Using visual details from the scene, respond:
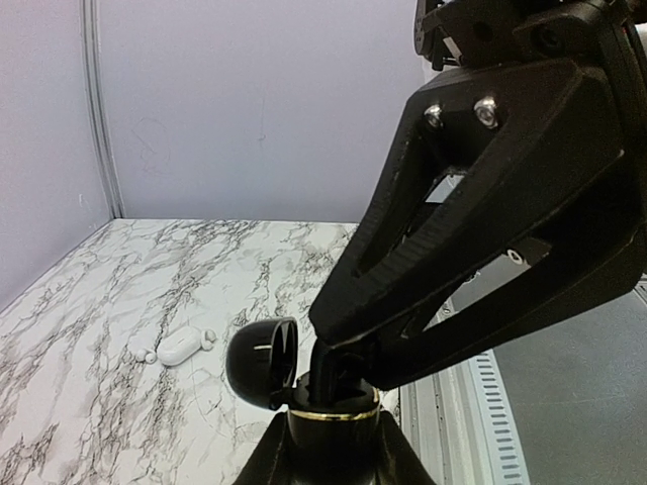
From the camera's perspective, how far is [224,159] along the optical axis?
2.424 feet

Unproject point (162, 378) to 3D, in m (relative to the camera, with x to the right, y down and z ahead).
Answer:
(-0.202, 0.156, 0.359)

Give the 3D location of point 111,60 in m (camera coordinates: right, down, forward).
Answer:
(-0.539, -0.468, 0.636)

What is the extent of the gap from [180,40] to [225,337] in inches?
25.13

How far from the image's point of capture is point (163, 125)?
0.711 m

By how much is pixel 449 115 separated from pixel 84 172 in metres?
0.904

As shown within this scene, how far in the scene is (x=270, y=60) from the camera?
623 mm

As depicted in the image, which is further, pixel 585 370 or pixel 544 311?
pixel 585 370

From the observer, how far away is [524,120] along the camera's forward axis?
0.174 feet

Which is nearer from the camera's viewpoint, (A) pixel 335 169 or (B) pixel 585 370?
(B) pixel 585 370

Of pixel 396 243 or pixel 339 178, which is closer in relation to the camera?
pixel 396 243

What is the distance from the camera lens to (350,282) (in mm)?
76

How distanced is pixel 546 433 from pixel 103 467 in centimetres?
46.6

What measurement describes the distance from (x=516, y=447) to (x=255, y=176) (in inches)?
27.64

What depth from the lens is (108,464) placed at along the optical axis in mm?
248

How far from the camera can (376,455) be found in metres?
0.073

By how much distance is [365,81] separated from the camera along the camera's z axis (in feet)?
2.051
